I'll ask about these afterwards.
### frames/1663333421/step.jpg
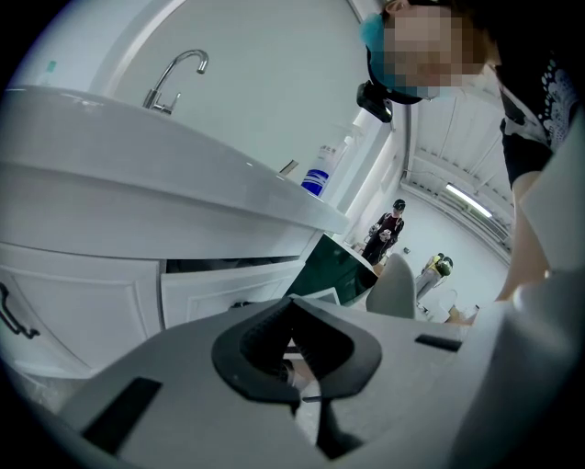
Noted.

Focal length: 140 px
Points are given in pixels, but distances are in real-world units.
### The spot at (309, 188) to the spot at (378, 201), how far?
3.25 m

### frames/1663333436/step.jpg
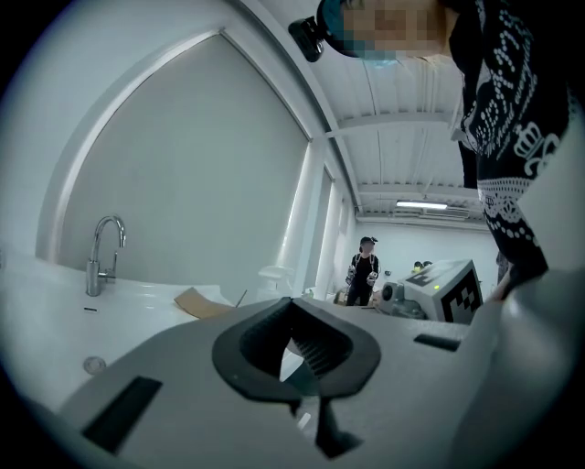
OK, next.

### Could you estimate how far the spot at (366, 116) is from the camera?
1.42 m

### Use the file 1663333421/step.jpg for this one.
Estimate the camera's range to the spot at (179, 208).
0.12 m

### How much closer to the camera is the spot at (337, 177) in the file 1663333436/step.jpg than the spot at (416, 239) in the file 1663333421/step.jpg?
0.64 m

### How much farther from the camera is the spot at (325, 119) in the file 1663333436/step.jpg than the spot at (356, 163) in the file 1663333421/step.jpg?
0.35 m

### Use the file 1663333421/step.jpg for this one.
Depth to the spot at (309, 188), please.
0.33 m

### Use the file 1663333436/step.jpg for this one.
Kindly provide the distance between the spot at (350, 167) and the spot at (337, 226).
1.17 m

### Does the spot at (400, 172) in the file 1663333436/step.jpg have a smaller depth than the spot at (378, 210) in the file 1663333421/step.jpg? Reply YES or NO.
YES

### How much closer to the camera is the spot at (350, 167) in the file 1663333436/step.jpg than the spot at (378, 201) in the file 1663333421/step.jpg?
0.51 m

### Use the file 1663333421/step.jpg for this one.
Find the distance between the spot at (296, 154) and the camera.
0.97 m

